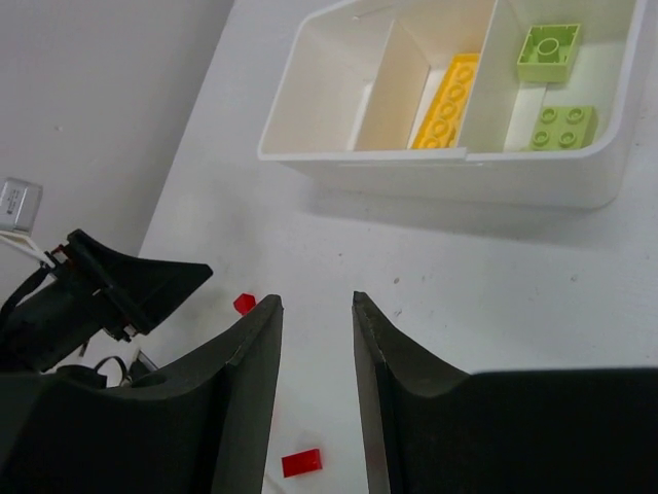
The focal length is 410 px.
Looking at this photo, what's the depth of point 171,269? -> 35.5 cm
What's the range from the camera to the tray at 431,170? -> 25.1 cm
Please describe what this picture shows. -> A robot's wrist camera looks past dark gripper fingers at a pale surface holding a white compartmented bin with toy bricks in it, with small red objects lying outside the bin and another black device at the left.
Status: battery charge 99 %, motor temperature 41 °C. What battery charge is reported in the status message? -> 99 %
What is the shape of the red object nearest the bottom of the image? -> Rectangular
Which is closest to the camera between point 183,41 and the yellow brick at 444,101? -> the yellow brick at 444,101
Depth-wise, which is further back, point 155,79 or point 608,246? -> point 155,79
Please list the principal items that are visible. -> White divided bin, toy bricks, small red objects, black gripper fingers, black device
